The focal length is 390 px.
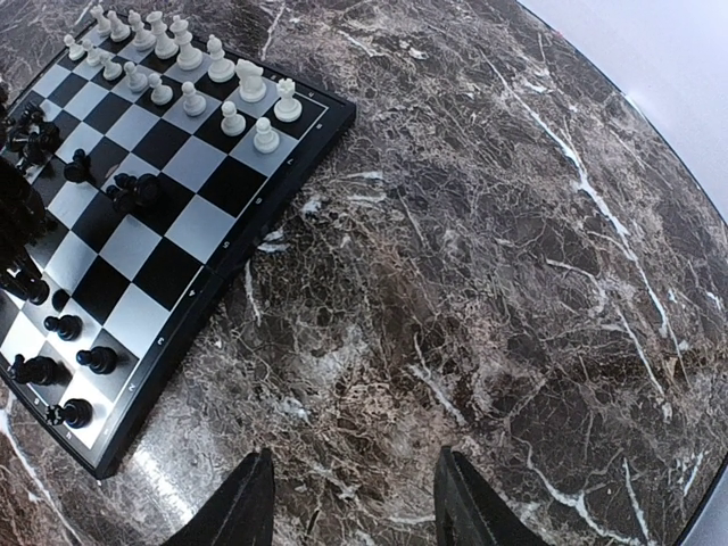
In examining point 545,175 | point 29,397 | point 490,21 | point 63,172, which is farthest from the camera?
point 490,21

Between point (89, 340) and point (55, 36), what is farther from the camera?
point (55, 36)

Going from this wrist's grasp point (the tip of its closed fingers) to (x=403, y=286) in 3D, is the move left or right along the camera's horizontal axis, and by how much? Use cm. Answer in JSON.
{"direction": "right", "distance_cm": 2.9}

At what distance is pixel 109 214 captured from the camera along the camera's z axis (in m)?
0.21

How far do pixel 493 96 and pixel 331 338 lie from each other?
0.23 m

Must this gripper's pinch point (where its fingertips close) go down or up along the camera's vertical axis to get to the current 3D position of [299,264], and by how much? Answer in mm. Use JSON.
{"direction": "up", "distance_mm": 57}

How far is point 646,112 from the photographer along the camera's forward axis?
0.30 metres

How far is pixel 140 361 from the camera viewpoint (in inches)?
7.41

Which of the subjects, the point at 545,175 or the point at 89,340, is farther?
the point at 545,175

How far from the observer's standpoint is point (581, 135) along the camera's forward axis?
0.28 metres

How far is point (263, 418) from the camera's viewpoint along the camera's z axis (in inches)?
7.95

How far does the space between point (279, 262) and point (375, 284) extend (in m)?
0.06

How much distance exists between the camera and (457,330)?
0.22 m

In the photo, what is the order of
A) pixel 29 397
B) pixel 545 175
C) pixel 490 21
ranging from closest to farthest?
pixel 29 397 < pixel 545 175 < pixel 490 21

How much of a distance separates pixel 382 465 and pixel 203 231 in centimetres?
16.6

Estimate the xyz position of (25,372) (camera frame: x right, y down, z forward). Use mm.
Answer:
(-180, 54, 157)

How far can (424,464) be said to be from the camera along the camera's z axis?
201mm

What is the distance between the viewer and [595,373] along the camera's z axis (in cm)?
22.3

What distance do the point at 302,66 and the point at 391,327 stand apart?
0.20 m

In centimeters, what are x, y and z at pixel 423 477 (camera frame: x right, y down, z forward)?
(4.0, 11.5, 19.9)

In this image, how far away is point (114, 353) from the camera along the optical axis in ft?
0.61

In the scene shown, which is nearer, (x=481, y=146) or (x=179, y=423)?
(x=179, y=423)

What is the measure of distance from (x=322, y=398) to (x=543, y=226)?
7.25 inches

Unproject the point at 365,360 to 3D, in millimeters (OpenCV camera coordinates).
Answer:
(7, 48, 215)

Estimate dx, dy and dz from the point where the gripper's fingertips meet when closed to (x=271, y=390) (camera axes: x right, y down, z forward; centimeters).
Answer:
(-4.6, 1.3, 11.3)

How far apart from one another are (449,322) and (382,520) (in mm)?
123

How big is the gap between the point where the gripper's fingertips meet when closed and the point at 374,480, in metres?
0.12
